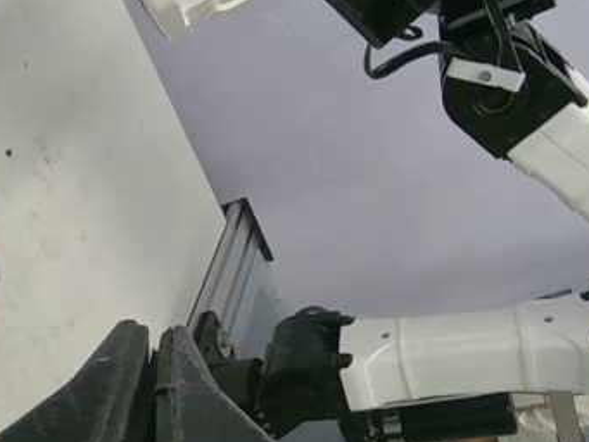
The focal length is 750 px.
> Of pixel (x=296, y=145) and pixel (x=297, y=391), which has the smaller depth? Tell me briefly.
Pixel (x=297, y=391), by the look of it.
> Compute the depth of pixel (x=581, y=256) in camera coordinates. Tell me briefly.
Its depth is about 90.5 centimeters.
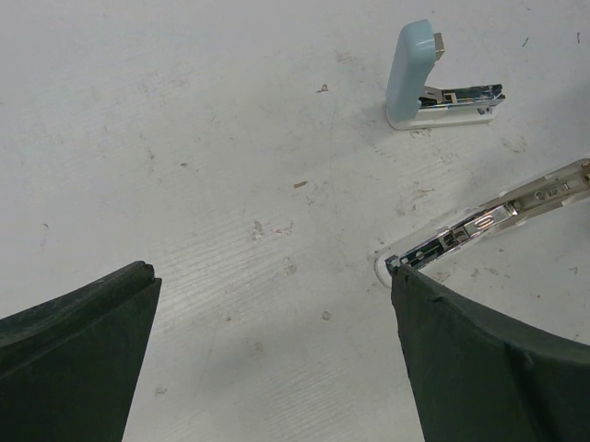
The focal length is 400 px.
> Compute the depth of pixel (x=573, y=250) in camera coordinates. Tell me briefly.
Its depth is about 36.2 centimeters.
